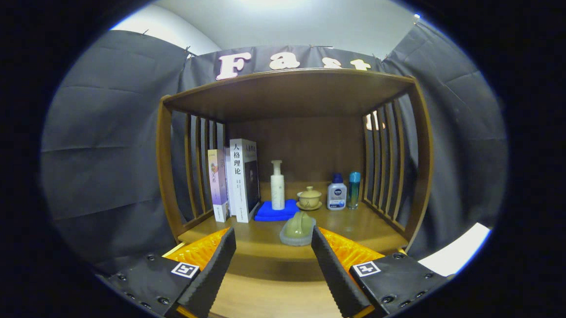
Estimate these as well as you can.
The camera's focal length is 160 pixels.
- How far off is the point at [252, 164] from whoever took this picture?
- 49.7 centimetres.
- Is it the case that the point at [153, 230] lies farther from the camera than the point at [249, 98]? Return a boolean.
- True
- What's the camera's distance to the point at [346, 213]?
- 44.9 centimetres.
